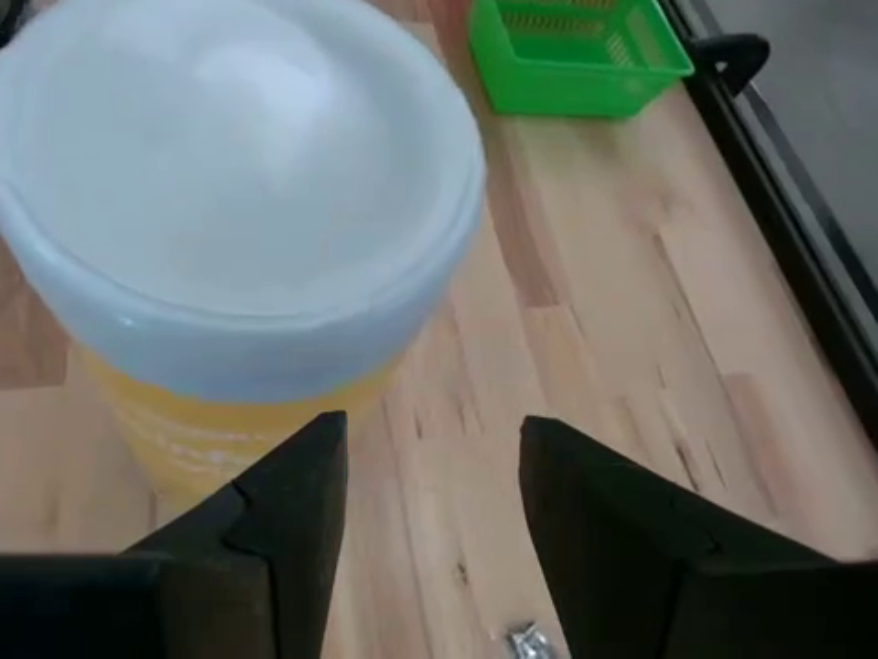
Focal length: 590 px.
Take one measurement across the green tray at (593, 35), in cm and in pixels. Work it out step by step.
Real span ≈ 15.9 cm
Opposite edges: (476, 58), (688, 58)
Span in pixels = 688 − 476 = 212 px
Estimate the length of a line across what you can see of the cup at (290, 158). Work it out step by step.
Real span ≈ 10.4 cm
Opposite edges: (49, 307), (442, 66)
Span in pixels = √((442 − 49)² + (307 − 66)²) = 461 px
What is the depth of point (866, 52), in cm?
239.4
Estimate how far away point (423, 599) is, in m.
0.290
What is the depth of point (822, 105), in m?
2.156
